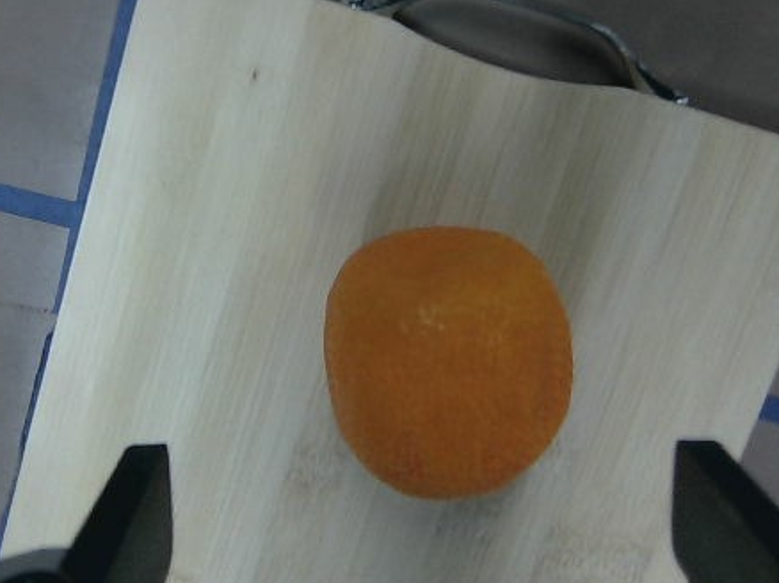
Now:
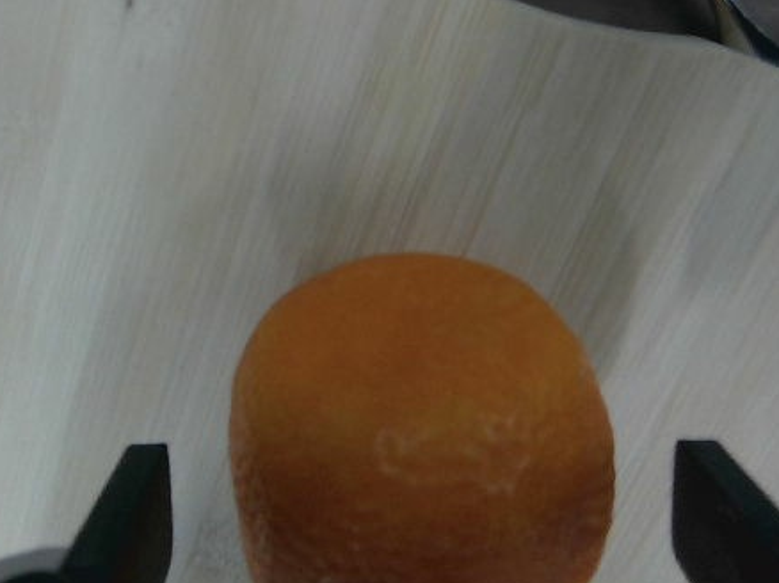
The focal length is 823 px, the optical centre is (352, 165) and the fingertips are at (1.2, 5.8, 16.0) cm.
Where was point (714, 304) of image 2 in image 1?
[648, 266]
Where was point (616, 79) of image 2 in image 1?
[564, 113]
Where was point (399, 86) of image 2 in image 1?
[424, 122]
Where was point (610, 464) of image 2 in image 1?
[567, 343]
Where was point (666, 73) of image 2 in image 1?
[596, 109]
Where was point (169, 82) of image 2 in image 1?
[279, 124]
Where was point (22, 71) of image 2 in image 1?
[186, 122]
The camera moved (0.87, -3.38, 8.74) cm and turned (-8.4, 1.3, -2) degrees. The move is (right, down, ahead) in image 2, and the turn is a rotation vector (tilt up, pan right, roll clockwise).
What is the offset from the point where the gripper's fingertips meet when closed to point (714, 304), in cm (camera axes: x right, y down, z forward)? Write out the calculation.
Same point in image 1: (648, 266)
Lens distortion: small
Corrected for the turn = (648, 266) rotated by (8.4, -1.3, 2) degrees = (623, 154)
Disparity in y = 154 − 304 = -150 px
Pixels from centre = 154 − 165 = -11 px
Depth = (focal length × move down − pixels from centre × move ahead) ÷ disparity = (823 × (-3.38) − (-11) × 8.74) ÷ (-150) = (-2781.74 − (-96.14)) ÷ (-150) = -2685.6 ÷ (-150) = 17.9 cm
Right of the camera = (x − centre x) × depth ÷ focal length = (714 − 352) × 17.9 ÷ 823 = 7.9 cm
Down from the camera = (y − centre y) × depth ÷ focal length = (304 − 165) × 17.9 ÷ 823 = 3.0 cm
From the fingertips = (right, down, depth) − fingertips = (7.9, 3.0, 17.9) − (1.2, 5.8, 16.0) = (6.7, -2.8, 1.9) cm
Between the fingers? no
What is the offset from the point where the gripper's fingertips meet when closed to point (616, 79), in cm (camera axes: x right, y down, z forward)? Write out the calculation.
Same point in image 1: (564, 113)
Lens distortion: small
Corrected for the turn = (564, 113) rotated by (8.4, -1.3, 2) degrees = (552, -2)
Disparity in y = -2 − 79 = -81 px
Pixels from centre = -2 − 165 = -167 px
Depth = (focal length × move down − pixels from centre × move ahead) ÷ disparity = (823 × (-3.38) − (-167) × 8.74) ÷ (-81) = (-2781.74 − (-1459.58)) ÷ (-81) = -1322.16 ÷ (-81) = 16.3 cm
Right of the camera = (x − centre x) × depth ÷ focal length = (616 − 352) × 16.3 ÷ 823 = 5.2 cm
Down from the camera = (y − centre y) × depth ÷ focal length = (79 − 165) × 16.3 ÷ 823 = -1.7 cm
From the fingertips = (right, down, depth) − fingertips = (5.2, -1.7, 16.3) − (1.2, 5.8, 16.0) = (4.0, -7.5, 0.3) cm
Between the fingers? no
